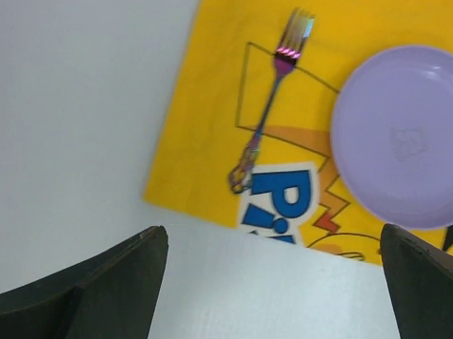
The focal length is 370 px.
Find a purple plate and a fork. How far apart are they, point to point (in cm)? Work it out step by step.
Purple plate: pixel (419, 140), depth ~ 41.7 cm
Fork: pixel (298, 28), depth ~ 39.4 cm
Offset across the image ~ 18.1 cm
Depth offset = 41.7 - 39.4 = 2.3 cm
Distance = sqrt(offset across the image**2 + depth offset**2) = sqrt(18.1**2 + 2.3**2) = 18.2 cm
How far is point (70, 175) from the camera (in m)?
0.366
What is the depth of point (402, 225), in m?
0.398
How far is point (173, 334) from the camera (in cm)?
37.5
